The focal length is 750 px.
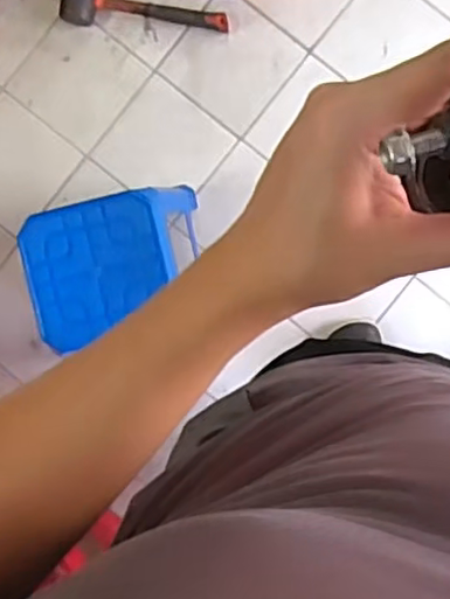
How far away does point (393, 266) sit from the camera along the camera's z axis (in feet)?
0.894

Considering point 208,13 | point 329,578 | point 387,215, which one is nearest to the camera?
point 329,578

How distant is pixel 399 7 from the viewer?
1306 mm

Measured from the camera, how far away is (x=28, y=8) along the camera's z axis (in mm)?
1355

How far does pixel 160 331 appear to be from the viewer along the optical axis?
0.304 metres

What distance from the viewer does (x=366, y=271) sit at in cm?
27.4

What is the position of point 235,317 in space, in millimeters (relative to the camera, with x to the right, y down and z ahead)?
(5, 7, 297)

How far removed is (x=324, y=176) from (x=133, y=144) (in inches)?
45.61

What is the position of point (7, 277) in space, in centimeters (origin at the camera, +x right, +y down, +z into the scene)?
(-39.4, -4.1, 141.1)

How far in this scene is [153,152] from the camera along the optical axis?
54.57 inches

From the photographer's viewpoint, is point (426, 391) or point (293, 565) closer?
point (293, 565)

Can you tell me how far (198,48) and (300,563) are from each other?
50.40 inches

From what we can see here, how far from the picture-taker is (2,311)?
55.55 inches

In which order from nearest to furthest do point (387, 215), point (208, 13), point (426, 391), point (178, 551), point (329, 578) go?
1. point (329, 578)
2. point (178, 551)
3. point (387, 215)
4. point (426, 391)
5. point (208, 13)

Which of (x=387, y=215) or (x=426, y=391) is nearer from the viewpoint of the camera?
(x=387, y=215)

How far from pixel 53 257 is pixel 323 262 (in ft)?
2.991

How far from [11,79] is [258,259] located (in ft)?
4.044

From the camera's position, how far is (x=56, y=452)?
308 millimetres

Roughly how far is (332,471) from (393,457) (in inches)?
0.95

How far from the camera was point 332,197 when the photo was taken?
268 millimetres

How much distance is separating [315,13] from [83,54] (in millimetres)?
422

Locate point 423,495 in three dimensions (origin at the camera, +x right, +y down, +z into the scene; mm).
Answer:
(68, 67, 251)
